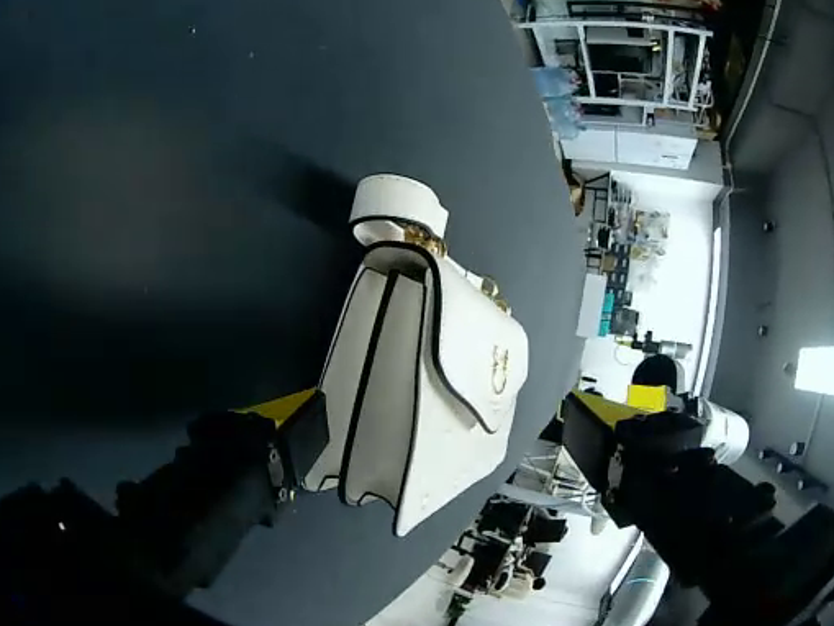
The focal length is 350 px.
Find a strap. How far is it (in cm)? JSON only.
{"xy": [390, 202], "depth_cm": 13.1}
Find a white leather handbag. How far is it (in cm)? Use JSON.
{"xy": [423, 374], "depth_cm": 14.1}
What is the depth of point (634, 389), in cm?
26.8
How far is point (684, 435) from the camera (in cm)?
6.5
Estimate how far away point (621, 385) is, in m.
4.74
